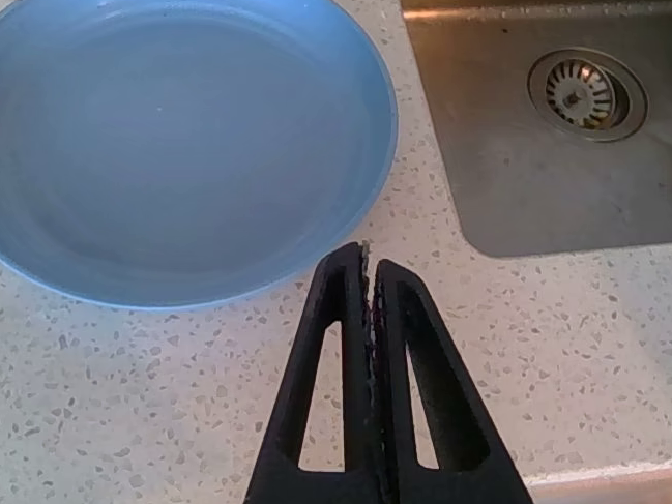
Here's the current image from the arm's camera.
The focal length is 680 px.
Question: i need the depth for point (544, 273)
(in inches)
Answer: Depth: 11.7 in.

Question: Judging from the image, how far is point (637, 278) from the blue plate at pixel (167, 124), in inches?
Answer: 8.7 in

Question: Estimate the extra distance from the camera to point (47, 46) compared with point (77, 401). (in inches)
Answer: About 3.1 in further away.

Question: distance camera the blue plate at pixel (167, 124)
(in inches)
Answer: 12.2 in from the camera.

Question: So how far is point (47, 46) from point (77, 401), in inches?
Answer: Estimated: 7.0 in.

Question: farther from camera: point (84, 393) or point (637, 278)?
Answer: Probably point (637, 278).

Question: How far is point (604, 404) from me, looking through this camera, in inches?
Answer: The depth is 10.7 in.

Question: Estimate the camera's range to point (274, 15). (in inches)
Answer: Roughly 13.3 in from the viewpoint.

